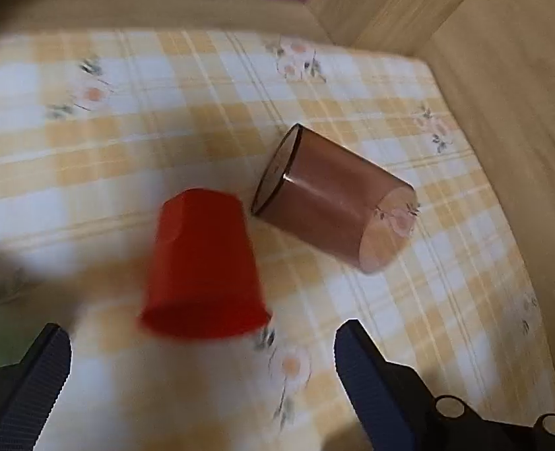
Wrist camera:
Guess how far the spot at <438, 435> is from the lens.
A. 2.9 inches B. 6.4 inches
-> A.
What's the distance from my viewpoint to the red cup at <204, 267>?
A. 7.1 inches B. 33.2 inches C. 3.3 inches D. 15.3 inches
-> A.
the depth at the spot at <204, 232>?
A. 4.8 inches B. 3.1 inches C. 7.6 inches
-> C.
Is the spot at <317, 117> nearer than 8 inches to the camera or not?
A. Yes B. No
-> B.
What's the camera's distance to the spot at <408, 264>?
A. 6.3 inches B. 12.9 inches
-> B.
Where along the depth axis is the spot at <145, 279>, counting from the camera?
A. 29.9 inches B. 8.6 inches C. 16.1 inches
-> B.
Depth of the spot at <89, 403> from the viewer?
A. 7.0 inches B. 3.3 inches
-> A.
